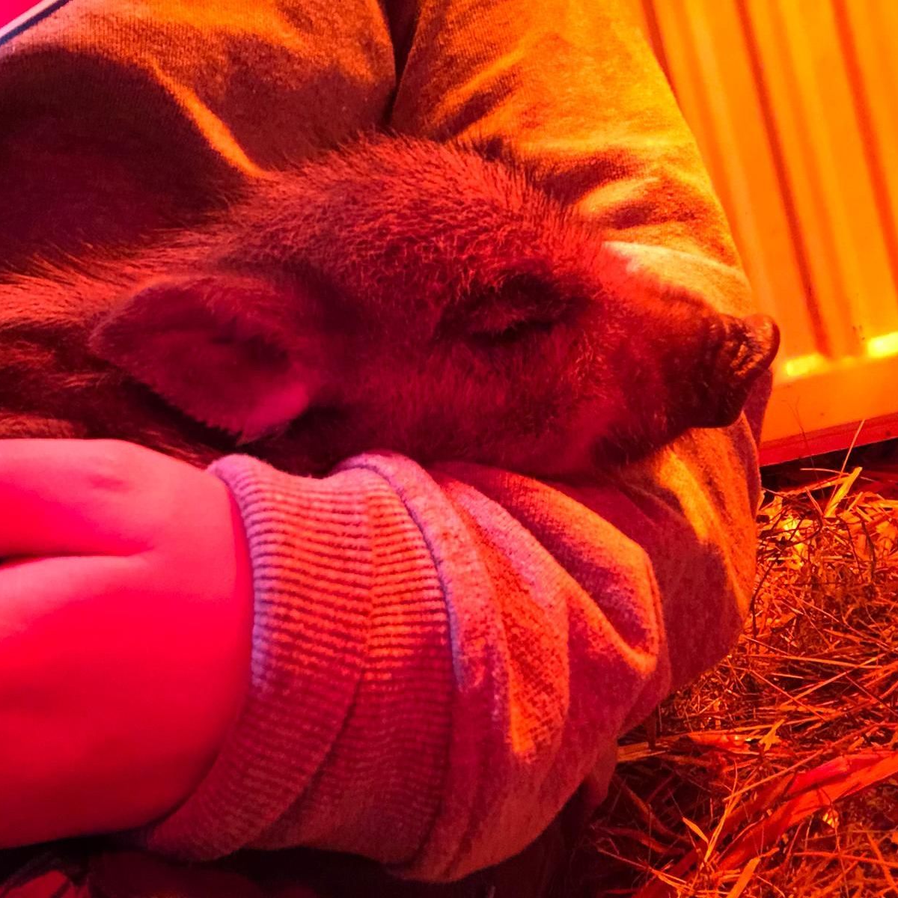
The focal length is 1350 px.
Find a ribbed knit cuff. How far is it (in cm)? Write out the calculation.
Position in the image: (329, 679)
Endpoints: (307, 844), (354, 471)
Apparent size = √((354 − 307)² + (844 − 471)²) = 376 px
Physical size ≈ 7.5 cm
Distance = focal length × physical size ÷ apparent size = 1350 × 7.5 ÷ 376 = 26.9 cm
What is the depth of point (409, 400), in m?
0.327
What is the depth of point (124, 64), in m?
0.344
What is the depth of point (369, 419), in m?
0.327
